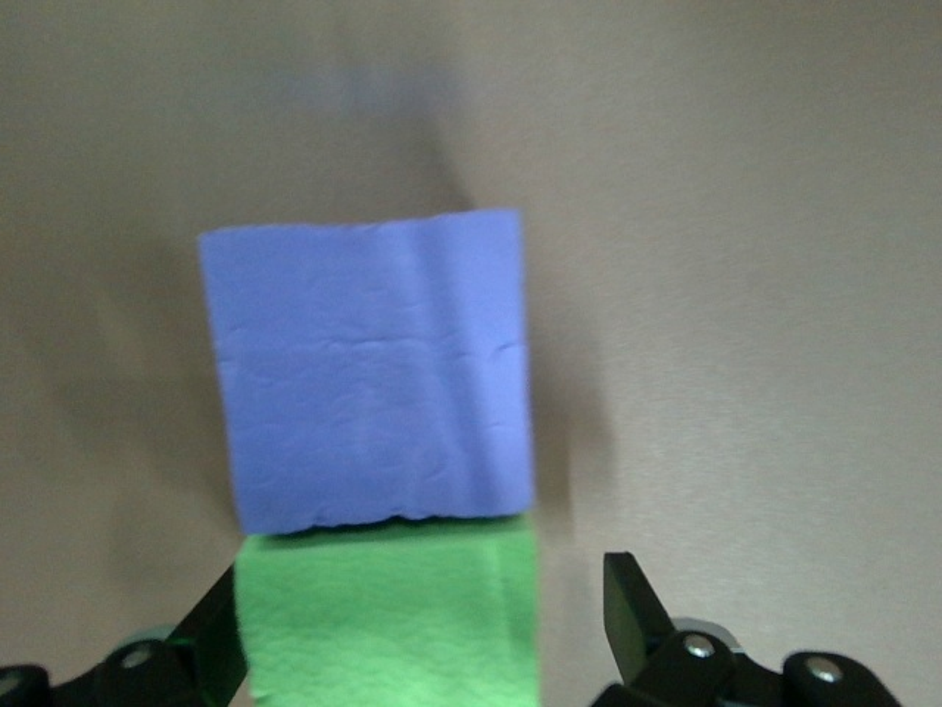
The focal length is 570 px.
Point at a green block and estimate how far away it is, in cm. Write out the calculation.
Location: (398, 611)
Opposite edges: (239, 618), (535, 611)
Size in the image = √((535 − 239)² + (618 − 611)²) = 296 px
True size ≈ 6.1 cm
Depth = focal length × true size ÷ size in the image = 570 × 6.1 ÷ 296 = 11.7 cm
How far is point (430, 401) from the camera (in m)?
0.111
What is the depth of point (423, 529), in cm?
11.6
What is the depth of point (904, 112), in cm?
15.5
